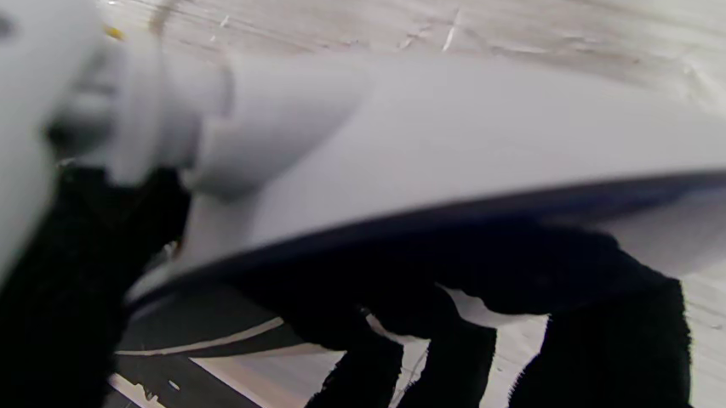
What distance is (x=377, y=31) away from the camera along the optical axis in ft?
0.453

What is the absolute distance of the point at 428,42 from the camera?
0.439 feet

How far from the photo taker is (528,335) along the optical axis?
7.94 inches

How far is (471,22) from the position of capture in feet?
0.410

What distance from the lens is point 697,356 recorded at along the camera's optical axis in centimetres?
16.8

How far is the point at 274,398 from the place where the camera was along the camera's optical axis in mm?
416

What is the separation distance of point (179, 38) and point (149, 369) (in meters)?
0.413

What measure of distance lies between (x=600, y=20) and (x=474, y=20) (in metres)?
0.030

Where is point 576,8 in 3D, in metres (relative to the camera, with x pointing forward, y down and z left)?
(0.113, -0.046, -0.050)

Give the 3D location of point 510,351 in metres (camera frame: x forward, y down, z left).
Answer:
(0.215, 0.069, -0.068)

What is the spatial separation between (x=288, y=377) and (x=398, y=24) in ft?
1.015

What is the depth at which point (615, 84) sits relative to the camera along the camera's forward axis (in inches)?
4.66

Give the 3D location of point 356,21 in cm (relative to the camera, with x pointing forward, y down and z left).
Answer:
(13.9, -5.4, 0.2)

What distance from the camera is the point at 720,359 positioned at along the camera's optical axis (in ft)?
0.539

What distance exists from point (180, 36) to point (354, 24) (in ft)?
0.246

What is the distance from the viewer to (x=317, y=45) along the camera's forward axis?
0.494 ft

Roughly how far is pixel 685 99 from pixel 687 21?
1.9cm

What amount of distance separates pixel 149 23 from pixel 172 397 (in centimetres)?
40.4
